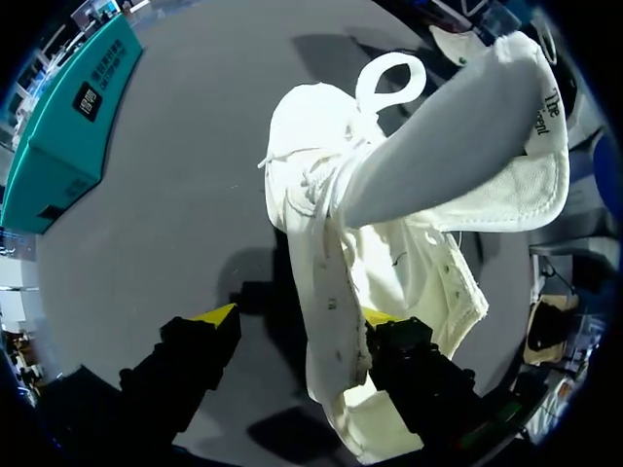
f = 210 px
The spot at pixel (x=282, y=78) — depth?
Close to 19.6 cm.
Estimate the camera's range to the spot at pixel (x=271, y=252).
17.1 cm.
In this image, which is closer: the spot at pixel (x=341, y=57) or the spot at pixel (x=158, y=219)?
Pretty sure it's the spot at pixel (x=158, y=219).
How do the spot at pixel (x=156, y=250) and the spot at pixel (x=401, y=74) compare, which is closer to the camera?
I'd say the spot at pixel (x=156, y=250).
How far apart are the spot at pixel (x=401, y=74) and the spot at pixel (x=271, y=252) in real space, point to point?
That's roughly 30.5 cm.
